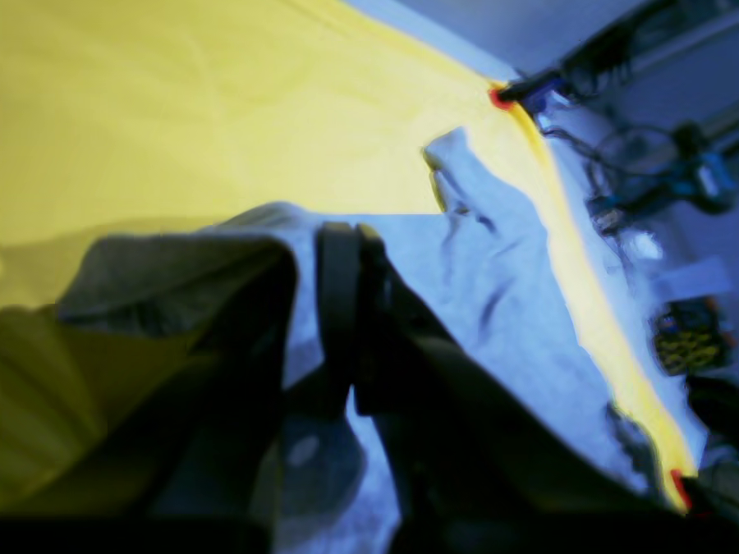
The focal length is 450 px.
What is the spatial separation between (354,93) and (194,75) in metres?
0.175

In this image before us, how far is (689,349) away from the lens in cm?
90.5

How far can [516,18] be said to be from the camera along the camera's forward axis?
2.407 ft

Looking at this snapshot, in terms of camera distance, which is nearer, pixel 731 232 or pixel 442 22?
pixel 442 22

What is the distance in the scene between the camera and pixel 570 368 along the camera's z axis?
1.731ft

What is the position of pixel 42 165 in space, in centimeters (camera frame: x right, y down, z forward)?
(-15.4, -5.3, 19.6)

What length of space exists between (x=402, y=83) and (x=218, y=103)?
27.4 centimetres

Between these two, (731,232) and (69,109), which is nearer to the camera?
(69,109)

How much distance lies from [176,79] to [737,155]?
113.7 centimetres

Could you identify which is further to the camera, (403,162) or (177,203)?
(403,162)

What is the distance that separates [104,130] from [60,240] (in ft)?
0.234

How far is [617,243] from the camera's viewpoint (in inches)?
38.41

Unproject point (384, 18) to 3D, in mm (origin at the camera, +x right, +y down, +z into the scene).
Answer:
(16, -303, 534)

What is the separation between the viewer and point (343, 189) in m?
0.364

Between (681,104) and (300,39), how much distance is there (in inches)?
55.21

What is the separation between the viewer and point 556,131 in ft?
3.127

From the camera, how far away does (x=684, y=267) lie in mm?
1113

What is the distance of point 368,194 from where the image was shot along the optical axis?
387mm

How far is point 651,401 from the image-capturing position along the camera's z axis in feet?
2.428

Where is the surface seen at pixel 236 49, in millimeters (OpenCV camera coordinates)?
(-98, -167, 324)

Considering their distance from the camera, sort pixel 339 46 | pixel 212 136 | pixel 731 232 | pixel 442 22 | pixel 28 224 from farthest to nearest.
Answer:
pixel 731 232, pixel 442 22, pixel 339 46, pixel 212 136, pixel 28 224

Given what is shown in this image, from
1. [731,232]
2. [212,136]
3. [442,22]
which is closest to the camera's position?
[212,136]
